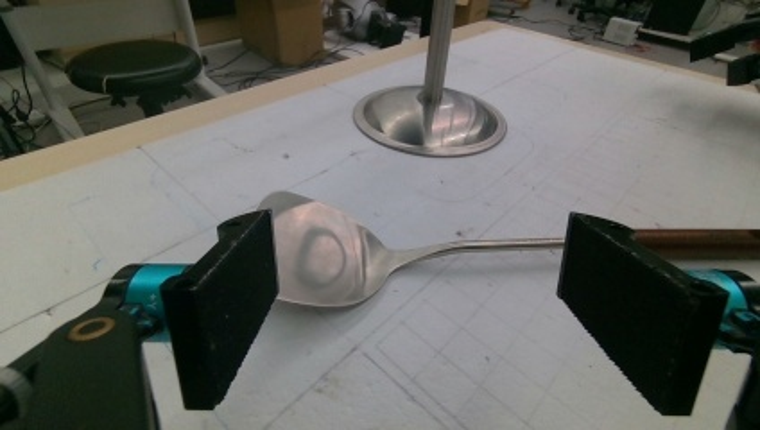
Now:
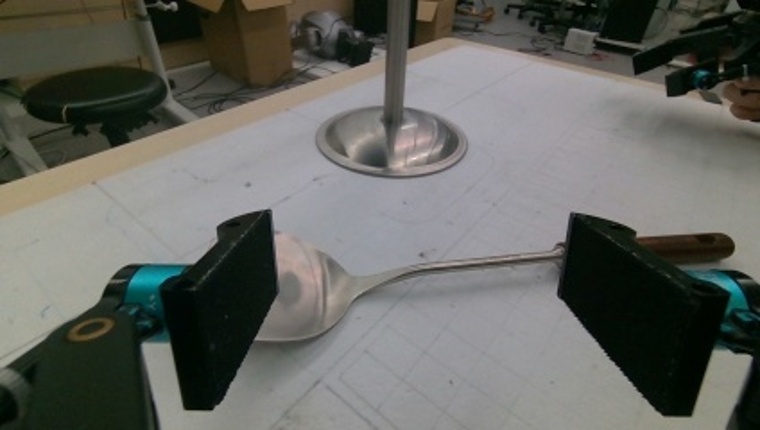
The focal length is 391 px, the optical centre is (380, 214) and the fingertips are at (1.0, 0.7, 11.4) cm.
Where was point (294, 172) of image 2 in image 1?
[332, 146]
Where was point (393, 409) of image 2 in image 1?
[429, 379]
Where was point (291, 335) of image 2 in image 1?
[330, 302]
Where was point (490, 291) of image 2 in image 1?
[527, 272]
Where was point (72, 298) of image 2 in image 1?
[121, 254]
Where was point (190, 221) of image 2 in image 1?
[231, 187]
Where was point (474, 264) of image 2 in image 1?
[511, 245]
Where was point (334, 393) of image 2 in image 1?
[371, 360]
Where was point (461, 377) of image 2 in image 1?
[498, 354]
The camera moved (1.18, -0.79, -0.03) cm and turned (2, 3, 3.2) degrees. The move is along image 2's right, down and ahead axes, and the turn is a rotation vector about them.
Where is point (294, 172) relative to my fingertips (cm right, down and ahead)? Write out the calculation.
Match in image 1: (332, 146)
Lens distortion: small
Corrected for the turn = (332, 146) rotated by (-2, -3, -3.2) degrees = (308, 163)
Disparity in x = 308 − 294 = 14 px
Pixels from centre = 308 − 380 = -72 px
Depth = (focal length × move right − pixels from centre × move ahead) ÷ disparity = (391 × 1.18 − (-72) × (-0.03)) ÷ 14 = (461.38 − 2.16) ÷ 14 = 459.22 ÷ 14 = 32.8 cm
Right of the camera = (x − centre x) × depth ÷ focal length = (294 − 380) × 32.8 ÷ 391 = -7.2 cm
Down from the camera = (y − centre y) × depth ÷ focal length = (172 − 214) × 32.8 ÷ 391 = -3.5 cm
From the fingertips = (right, down, depth) − fingertips = (-7.2, -3.5, 32.8) − (1.0, 0.7, 11.4) = (-8.2, -4.2, 21.4) cm
If I closed now, would that point be between the fingertips? no
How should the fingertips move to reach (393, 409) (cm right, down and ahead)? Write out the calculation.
Match in image 1: (429, 379)
Lens distortion: small
Corrected for the turn = (429, 379) rotated by (-2, -3, -3.2) degrees = (419, 392)
Disparity in x = 419 − 393 = 26 px
Pixels from centre = 419 − 380 = 39 px
Depth = (focal length × move right − pixels from centre × move ahead) ÷ disparity = (391 × 1.18 − 39 × (-0.03)) ÷ 26 = (461.38 − (-1.17)) ÷ 26 = 462.55 ÷ 26 = 17.8 cm
Right of the camera = (x − centre x) × depth ÷ focal length = (393 − 380) × 17.8 ÷ 391 = 0.6 cm
Down from the camera = (y − centre y) × depth ÷ focal length = (409 − 214) × 17.8 ÷ 391 = 8.9 cm
From the fingertips = (right, down, depth) − fingertips = (0.6, 8.9, 17.8) − (1.0, 0.7, 11.4) = (-0.4, 8.2, 6.4) cm
If I closed now, would that point be between the fingertips? no
